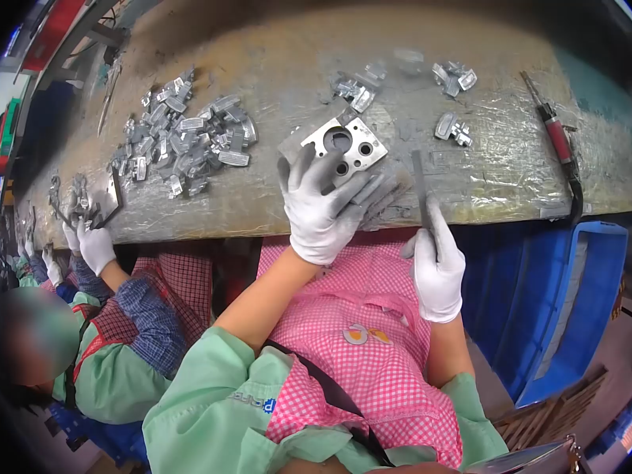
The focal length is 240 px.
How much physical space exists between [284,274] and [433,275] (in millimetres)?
182

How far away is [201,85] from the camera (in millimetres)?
360

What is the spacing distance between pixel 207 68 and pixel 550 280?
88.4 cm

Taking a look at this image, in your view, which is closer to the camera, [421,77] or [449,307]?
[449,307]

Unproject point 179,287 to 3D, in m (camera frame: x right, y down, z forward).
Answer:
(-0.385, 0.144, 0.595)

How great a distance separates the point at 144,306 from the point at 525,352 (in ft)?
3.072

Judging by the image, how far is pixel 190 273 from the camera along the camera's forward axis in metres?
0.611

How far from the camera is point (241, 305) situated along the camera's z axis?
0.307 m

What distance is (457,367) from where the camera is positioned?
0.279 meters

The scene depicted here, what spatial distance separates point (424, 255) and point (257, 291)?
0.697 feet

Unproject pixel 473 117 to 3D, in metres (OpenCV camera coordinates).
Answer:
(0.245, -0.188, 0.289)

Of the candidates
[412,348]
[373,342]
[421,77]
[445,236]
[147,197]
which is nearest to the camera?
[445,236]

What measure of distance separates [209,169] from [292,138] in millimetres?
158

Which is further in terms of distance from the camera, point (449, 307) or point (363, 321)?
point (363, 321)

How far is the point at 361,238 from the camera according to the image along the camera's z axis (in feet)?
1.991

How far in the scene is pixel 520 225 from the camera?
1.644 ft

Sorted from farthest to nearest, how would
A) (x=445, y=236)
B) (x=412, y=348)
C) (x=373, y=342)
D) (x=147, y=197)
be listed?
1. (x=147, y=197)
2. (x=412, y=348)
3. (x=373, y=342)
4. (x=445, y=236)

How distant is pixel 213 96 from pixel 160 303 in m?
0.444

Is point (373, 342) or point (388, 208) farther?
point (388, 208)

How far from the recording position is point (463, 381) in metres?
0.251

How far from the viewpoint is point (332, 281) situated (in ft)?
1.348

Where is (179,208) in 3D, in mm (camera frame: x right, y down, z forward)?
(-257, -51, 403)

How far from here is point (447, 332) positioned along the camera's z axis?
270 mm
